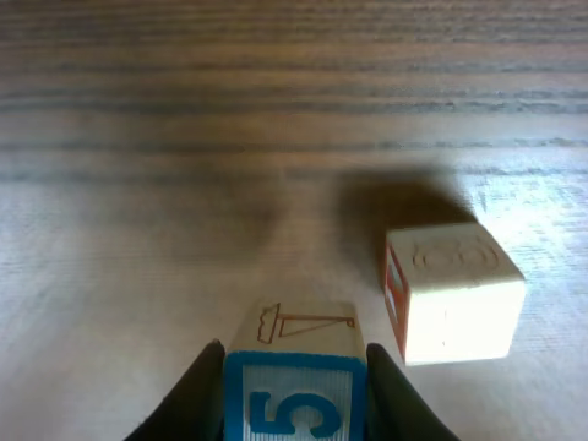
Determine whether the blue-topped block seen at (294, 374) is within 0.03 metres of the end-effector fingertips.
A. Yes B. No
A

